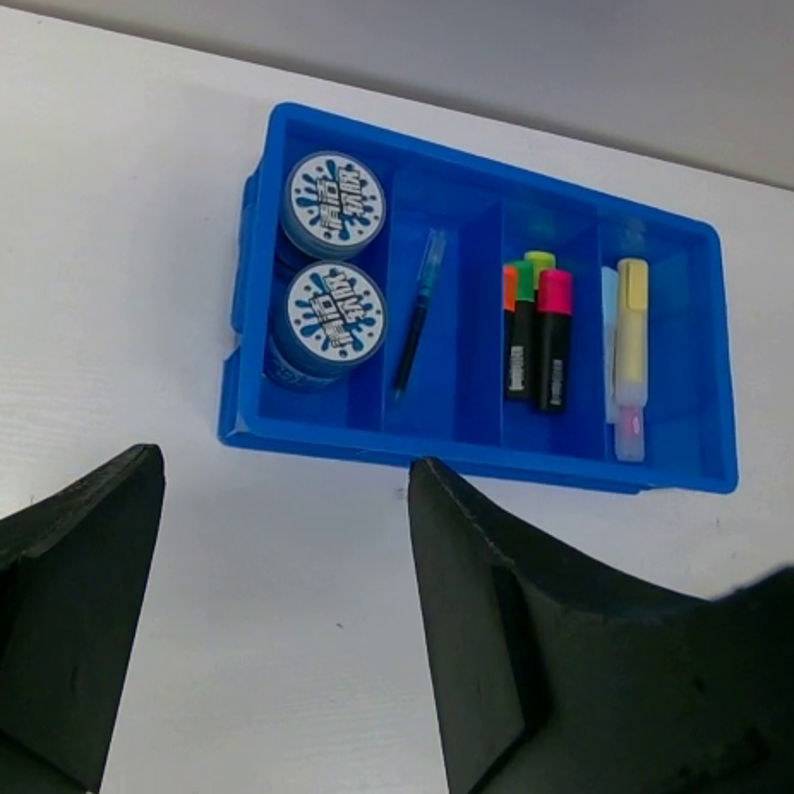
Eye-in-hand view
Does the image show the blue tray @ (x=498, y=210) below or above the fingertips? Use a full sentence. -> The blue tray @ (x=498, y=210) appears above the fingertips in the image.
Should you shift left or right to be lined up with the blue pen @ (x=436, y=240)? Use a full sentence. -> In the photo, the blue pen @ (x=436, y=240) is found to the right of the gripper.
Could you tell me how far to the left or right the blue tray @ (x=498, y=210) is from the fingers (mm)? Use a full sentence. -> In the left-right direction, the blue tray is displaced from the claw by 134 mm to the right.
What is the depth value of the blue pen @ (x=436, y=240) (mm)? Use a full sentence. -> The blue pen @ (x=436, y=240) sits 497 mm from the camera.
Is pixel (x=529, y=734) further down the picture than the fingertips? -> Yes.
